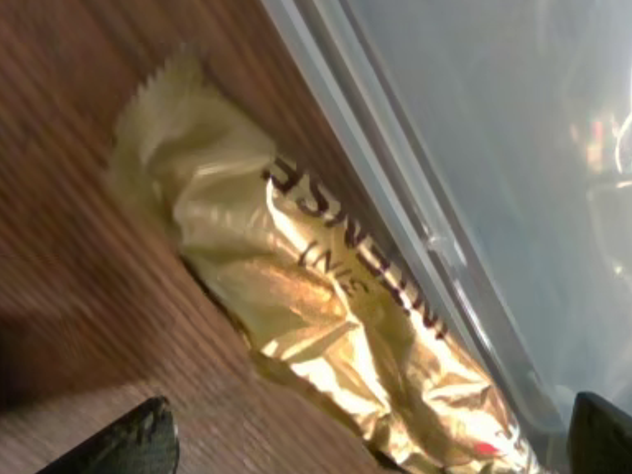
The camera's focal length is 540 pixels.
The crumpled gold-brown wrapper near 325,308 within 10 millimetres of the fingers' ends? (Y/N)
N

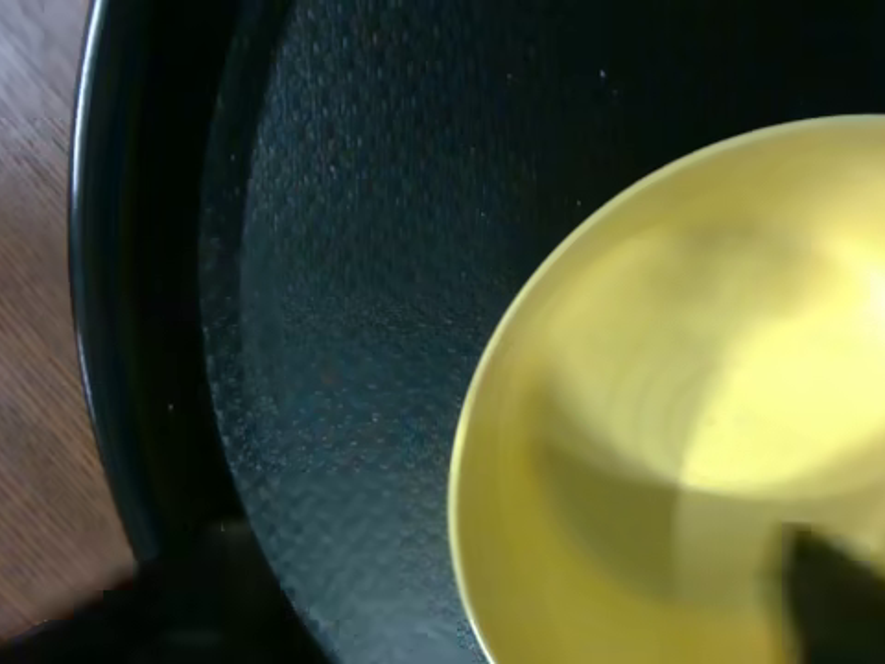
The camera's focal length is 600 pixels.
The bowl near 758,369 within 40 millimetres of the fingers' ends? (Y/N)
N

